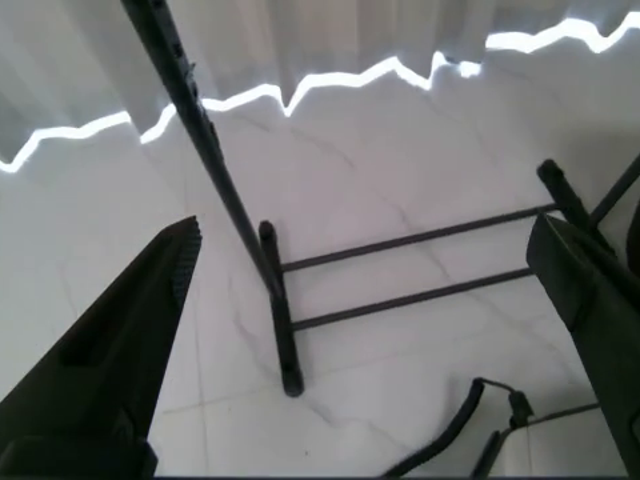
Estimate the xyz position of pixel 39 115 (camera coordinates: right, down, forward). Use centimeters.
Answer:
(-75.2, -33.5, 117.6)

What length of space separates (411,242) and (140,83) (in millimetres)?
795

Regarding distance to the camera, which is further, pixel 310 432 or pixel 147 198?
pixel 147 198

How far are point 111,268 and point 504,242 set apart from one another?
2.982 feet

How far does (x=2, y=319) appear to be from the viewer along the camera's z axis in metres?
0.97

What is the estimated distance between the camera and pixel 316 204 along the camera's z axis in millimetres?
1071

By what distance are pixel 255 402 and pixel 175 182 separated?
0.60m

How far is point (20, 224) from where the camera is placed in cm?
109.8

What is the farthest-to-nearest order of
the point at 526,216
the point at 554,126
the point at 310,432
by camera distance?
the point at 554,126 > the point at 526,216 > the point at 310,432

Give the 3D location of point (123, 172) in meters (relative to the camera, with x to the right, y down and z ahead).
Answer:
(-0.520, -0.178, 1.159)

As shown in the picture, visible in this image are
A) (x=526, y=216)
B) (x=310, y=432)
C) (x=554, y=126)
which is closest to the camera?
(x=310, y=432)

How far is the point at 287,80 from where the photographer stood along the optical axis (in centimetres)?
118.6

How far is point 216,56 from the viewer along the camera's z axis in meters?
1.13

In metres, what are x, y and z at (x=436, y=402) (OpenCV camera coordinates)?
(0.222, 0.309, 0.818)

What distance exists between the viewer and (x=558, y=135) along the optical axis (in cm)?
112.7

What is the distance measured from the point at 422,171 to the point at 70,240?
2.905 ft

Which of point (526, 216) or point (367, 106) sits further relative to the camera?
point (367, 106)

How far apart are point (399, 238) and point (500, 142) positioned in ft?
1.32

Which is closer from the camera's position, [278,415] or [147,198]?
[278,415]

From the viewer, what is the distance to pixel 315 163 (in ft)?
3.73

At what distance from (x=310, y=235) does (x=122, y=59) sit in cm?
62.4

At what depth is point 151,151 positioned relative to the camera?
1.19 metres

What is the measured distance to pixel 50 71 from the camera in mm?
1074
